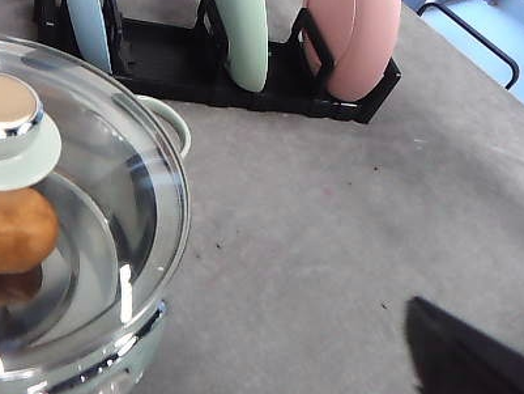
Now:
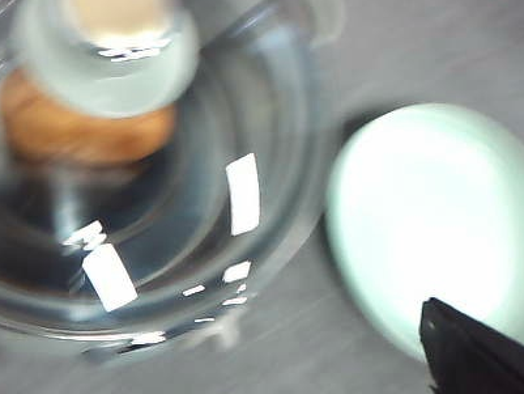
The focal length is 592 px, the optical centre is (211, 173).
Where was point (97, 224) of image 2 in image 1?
out of view
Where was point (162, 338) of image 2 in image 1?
[47, 385]
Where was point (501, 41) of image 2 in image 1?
[350, 174]
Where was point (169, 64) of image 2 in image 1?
[41, 149]
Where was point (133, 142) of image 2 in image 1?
[24, 241]
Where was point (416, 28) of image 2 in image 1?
[277, 168]
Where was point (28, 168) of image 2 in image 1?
out of view
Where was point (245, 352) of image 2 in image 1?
out of view
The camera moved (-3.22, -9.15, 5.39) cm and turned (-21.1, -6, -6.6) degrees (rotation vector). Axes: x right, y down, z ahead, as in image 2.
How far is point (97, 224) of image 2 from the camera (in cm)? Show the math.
Same point in image 1: out of view, so can't triangulate
Depth ~ 36.5 cm
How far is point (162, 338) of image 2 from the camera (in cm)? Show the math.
Same point in image 1: (47, 385)
Lens distortion: small
Corrected for the turn = (47, 385) rotated by (21.1, 6, 6.6) degrees = (110, 142)
Shift in y = 142 - 338 = -196 px
Pixels from centre = 142 - 173 = -31 px
Depth = (focal length * move down - pixels from centre * move ahead) / shift = (592 * (-9.15) - (-31) * 5.39) / (-196) = (-5416.8 - (-167.09)) / (-196) = -5249.71 / (-196) = 26.8 cm
